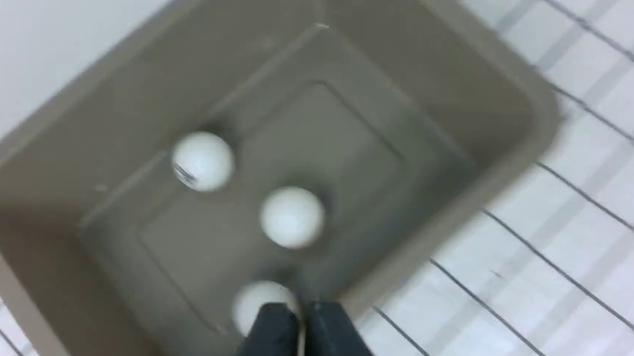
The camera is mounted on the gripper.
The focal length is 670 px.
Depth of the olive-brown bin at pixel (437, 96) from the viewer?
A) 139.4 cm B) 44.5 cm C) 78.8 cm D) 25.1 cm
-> B
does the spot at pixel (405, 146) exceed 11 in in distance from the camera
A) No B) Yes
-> B
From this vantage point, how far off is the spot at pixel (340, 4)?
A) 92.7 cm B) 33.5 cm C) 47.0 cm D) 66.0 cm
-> C
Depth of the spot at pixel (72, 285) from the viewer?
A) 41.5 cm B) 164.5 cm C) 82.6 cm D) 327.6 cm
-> A
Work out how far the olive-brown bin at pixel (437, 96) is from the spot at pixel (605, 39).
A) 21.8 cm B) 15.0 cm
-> B
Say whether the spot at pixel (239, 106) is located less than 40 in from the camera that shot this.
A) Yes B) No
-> A
